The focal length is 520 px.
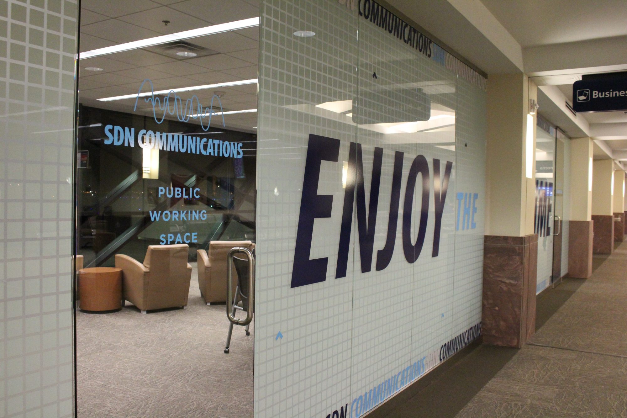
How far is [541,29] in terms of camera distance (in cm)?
500

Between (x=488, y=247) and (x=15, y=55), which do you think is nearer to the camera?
(x=15, y=55)

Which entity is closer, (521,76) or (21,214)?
(21,214)

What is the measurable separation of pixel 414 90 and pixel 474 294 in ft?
8.38

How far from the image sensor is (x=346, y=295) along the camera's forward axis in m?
3.30

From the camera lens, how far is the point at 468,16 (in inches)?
159

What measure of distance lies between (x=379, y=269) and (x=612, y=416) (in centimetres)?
208

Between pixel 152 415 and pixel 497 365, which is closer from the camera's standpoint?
pixel 152 415

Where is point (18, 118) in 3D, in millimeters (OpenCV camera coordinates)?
(-885, -273, 1564)

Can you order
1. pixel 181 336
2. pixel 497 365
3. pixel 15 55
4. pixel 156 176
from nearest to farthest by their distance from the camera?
pixel 15 55 < pixel 156 176 < pixel 181 336 < pixel 497 365

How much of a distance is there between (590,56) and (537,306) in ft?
13.6

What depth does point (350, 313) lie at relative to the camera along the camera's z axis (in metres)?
3.36

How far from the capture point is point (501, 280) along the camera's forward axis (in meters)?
5.76

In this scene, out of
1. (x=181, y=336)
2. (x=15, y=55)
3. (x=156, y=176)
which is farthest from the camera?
(x=181, y=336)

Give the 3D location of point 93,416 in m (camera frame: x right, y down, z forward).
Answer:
(-1.11, 1.05, 2.64)

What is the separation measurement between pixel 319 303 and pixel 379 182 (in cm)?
106

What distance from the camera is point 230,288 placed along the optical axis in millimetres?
2783

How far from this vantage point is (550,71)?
18.2ft

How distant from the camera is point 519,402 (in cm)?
409

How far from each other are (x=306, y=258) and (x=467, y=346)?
333 cm

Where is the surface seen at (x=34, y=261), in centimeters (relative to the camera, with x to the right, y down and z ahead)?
(-87, 17, 163)

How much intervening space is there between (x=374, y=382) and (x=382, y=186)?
55.0 inches

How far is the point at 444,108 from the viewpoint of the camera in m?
4.69
